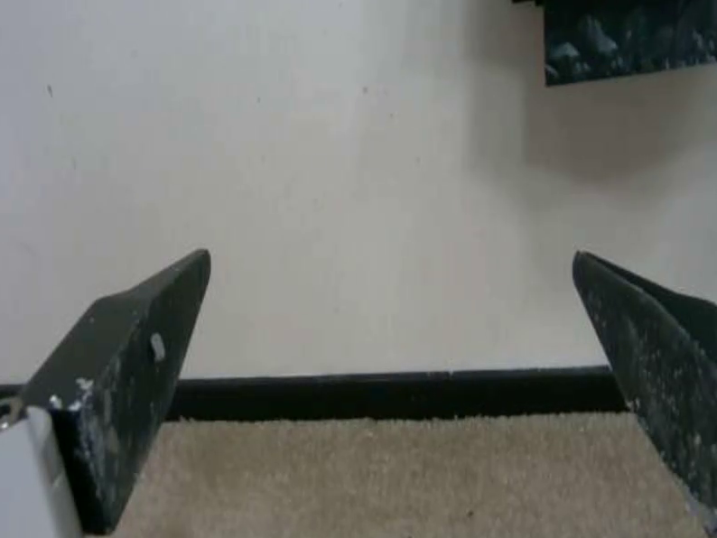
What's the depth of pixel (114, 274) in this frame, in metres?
Approx. 0.535 metres.
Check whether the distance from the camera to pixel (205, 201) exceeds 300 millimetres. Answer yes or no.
Yes.
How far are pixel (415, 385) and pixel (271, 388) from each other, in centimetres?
Approx. 19.0 centimetres.
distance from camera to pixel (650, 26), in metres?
Approx. 0.318 metres.
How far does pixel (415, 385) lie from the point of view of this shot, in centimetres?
Approx. 57.3 centimetres.
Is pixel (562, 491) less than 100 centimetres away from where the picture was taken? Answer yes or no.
Yes.
